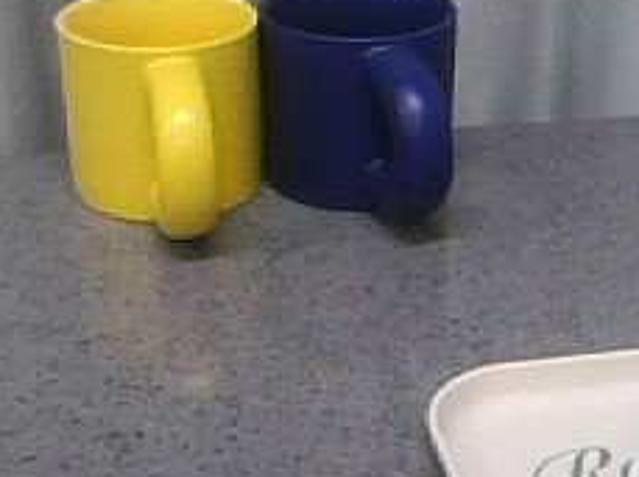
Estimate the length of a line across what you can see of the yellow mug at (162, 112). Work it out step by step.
Actual span: about 8.4 cm
Edges: (67, 117), (259, 108)
Apparent span = sqrt((259 - 67)^2 + (117 - 108)^2) = 192 px
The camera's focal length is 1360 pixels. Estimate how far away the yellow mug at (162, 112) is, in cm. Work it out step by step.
Depth = focal length * actual span / apparent span = 1360 * 8.4 / 192 = 59.5 cm
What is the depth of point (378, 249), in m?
0.580
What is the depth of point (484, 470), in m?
0.441
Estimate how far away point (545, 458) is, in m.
0.447
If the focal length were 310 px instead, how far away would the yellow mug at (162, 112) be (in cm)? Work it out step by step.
Depth = focal length * actual span / apparent span = 310 * 8.4 / 192 = 13.6 cm
